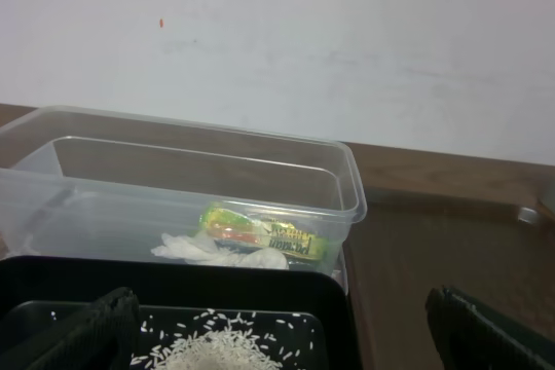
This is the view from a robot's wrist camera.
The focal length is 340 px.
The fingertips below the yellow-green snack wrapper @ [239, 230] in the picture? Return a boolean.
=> True.
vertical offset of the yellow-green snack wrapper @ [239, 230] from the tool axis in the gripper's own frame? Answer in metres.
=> Down by 0.078 metres.
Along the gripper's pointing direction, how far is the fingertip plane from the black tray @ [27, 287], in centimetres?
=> 12.8 centimetres.
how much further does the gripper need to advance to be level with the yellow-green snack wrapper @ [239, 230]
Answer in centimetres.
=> 15.4 centimetres.
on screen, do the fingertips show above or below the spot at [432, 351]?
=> Above.
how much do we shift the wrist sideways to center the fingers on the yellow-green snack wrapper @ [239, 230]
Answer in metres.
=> Left by 0.033 metres.
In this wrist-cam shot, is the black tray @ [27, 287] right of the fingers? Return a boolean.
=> False
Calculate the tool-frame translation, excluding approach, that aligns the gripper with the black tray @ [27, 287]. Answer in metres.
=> Left by 0.201 metres, down by 0.115 metres.
